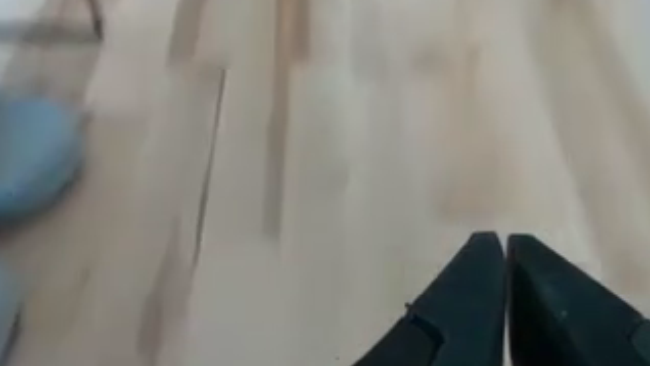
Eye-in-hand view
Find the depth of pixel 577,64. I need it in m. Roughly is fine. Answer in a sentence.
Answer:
Measured from the camera, pixel 577,64 is 0.53 m away.
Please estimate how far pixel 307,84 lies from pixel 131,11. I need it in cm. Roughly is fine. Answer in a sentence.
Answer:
The real-world distance between pixel 307,84 and pixel 131,11 is approximately 17 cm.
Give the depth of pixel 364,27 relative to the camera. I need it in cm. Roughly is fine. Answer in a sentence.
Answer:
Pixel 364,27 lies at roughly 56 cm from the camera.
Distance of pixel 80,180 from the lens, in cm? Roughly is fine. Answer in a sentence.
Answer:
The distance between the lens and pixel 80,180 is 45 cm.
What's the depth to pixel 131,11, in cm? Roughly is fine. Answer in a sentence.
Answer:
Looking through the camera, pixel 131,11 is about 58 cm away.
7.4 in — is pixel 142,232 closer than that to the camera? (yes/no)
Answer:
No.
